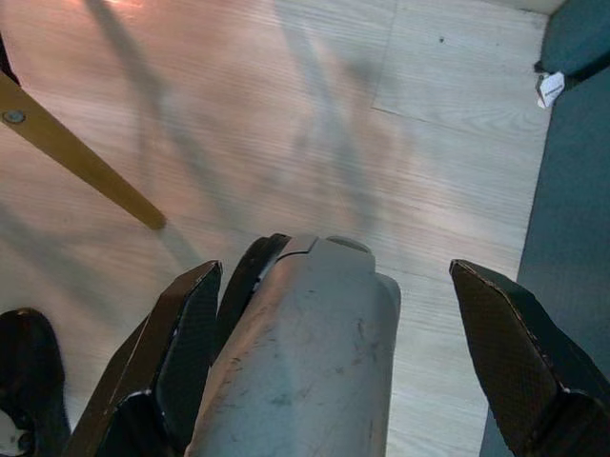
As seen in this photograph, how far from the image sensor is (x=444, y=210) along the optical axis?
1.823ft

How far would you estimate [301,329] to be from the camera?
137mm

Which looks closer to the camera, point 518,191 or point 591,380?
point 591,380

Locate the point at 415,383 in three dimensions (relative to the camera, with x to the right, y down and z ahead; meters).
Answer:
(0.154, 0.223, 0.543)

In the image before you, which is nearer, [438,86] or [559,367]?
[559,367]

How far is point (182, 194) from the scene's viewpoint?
1.787 ft

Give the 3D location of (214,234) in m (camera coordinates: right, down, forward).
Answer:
(-0.126, 0.014, 0.543)

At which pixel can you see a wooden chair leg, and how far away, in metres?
[77, 157], 0.353 metres

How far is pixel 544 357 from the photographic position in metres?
0.07

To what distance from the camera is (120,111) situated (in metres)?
0.55

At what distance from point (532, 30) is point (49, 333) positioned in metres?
0.79

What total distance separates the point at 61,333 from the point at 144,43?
0.42 metres

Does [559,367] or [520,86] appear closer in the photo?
[559,367]

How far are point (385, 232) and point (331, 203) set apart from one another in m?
0.09

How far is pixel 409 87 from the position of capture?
1.824 feet

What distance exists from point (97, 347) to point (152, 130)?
0.31 meters

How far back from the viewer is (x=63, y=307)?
1.738 feet

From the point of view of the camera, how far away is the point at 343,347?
13.5cm
